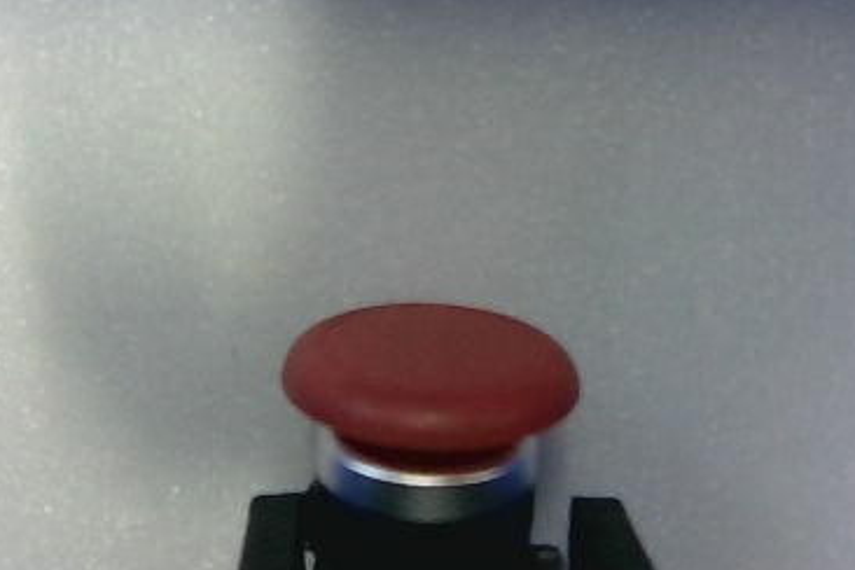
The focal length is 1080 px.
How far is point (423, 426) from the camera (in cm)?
12.7
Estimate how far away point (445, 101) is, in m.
0.159
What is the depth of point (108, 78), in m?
0.158
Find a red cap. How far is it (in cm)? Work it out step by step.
Position in the image: (426, 386)
Edge pixels: (286, 387), (578, 387)
Size in the image = 578 − 286 = 292 px
True size ≈ 3.7 cm
Distance from the camera = focal length × true size ÷ size in the image = 1080 × 3.7 ÷ 292 = 13.7 cm
